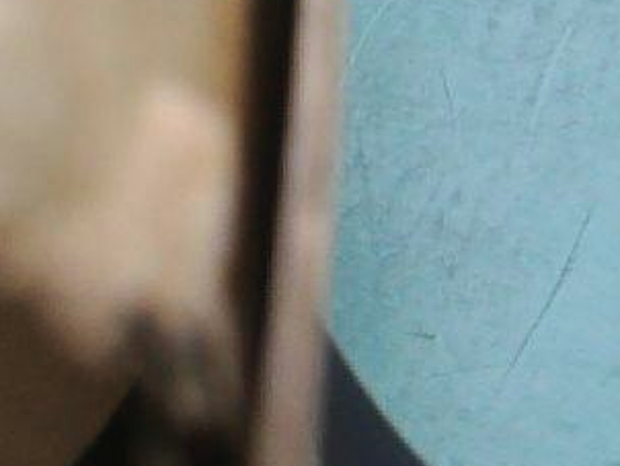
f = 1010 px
The z-distance from the camera to the point at (582, 407) is 247 mm.
From the lens, the point at (335, 261) is about 256 mm away.
Going straight from the point at (582, 407) to the point at (335, 261) covers 65 mm.
Seen from the camera, the point at (559, 161) lies at a depth of 264 mm.
The estimated depth of the point at (380, 325) from the camera is 252 mm.
The point at (308, 202) lies at roughly 260 mm from the camera.
The z-distance from the camera to the point at (397, 226) is 259 mm.
